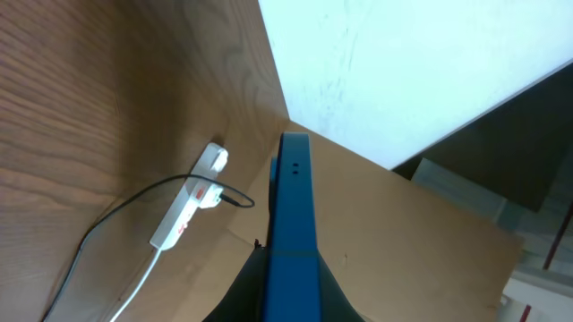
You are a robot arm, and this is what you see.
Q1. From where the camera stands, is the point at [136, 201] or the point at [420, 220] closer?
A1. point at [136, 201]

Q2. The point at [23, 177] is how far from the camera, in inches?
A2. 9.4

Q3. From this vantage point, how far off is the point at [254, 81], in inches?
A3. 22.5

